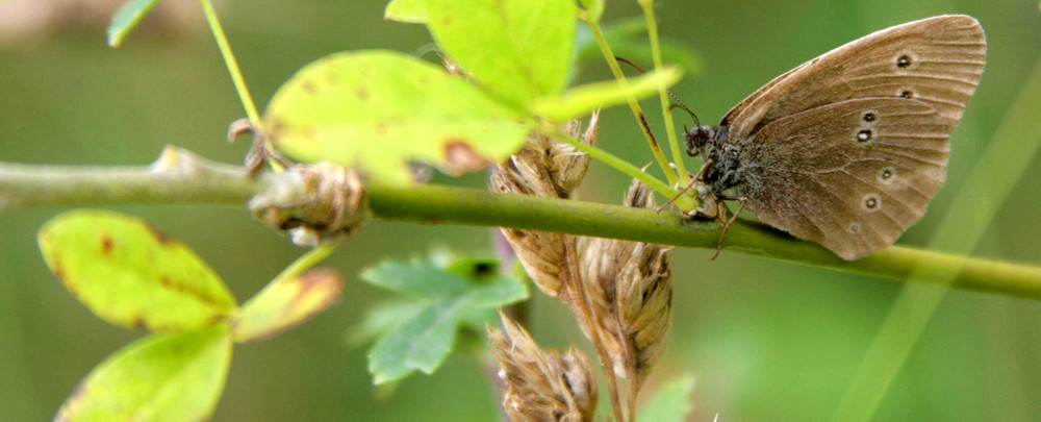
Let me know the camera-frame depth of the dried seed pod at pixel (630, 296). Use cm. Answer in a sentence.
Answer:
The dried seed pod at pixel (630, 296) appears at a camera distance of 8.3 cm.
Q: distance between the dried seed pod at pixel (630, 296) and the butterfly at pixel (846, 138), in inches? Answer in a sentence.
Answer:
The real-world distance between the dried seed pod at pixel (630, 296) and the butterfly at pixel (846, 138) is approximately 1.2 in.
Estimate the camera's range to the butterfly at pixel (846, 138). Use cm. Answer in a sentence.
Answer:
The z-distance from the camera to the butterfly at pixel (846, 138) is 9.9 cm.
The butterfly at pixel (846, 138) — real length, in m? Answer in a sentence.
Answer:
The span of the butterfly at pixel (846, 138) along its longest direction is 0.029 m.
